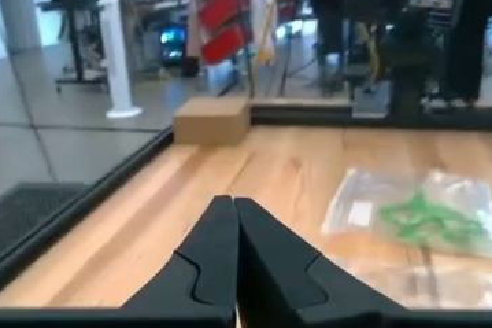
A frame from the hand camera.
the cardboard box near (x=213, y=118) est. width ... 0.124m
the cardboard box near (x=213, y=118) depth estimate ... 0.697m
